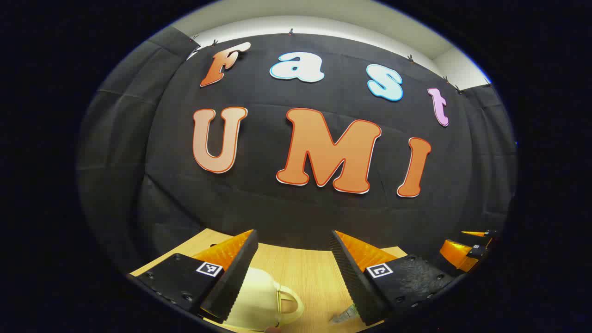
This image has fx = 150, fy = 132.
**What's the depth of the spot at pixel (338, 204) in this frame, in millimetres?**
Approximately 609 millimetres.

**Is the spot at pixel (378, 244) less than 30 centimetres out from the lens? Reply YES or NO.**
NO.

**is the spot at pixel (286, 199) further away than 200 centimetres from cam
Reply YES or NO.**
NO.

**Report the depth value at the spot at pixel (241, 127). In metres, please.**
Approximately 0.582 metres.

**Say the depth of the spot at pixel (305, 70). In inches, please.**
Approximately 21.3 inches.

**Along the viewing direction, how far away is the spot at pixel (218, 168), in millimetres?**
Approximately 592 millimetres.

